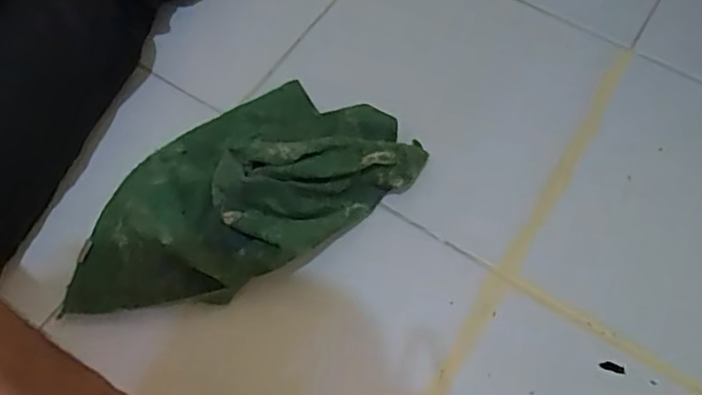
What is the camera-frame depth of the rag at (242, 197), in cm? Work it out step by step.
Edges: (61, 313), (389, 115)
Physical size parallel to the image plane ≈ 33.0 cm
Size in pixels = √((389 − 61)² + (313 − 115)²) = 383 px
Focal length ≈ 620 px
Depth = focal length × physical size ÷ size in pixels = 620 × 33.0 ÷ 383 = 53.4 cm
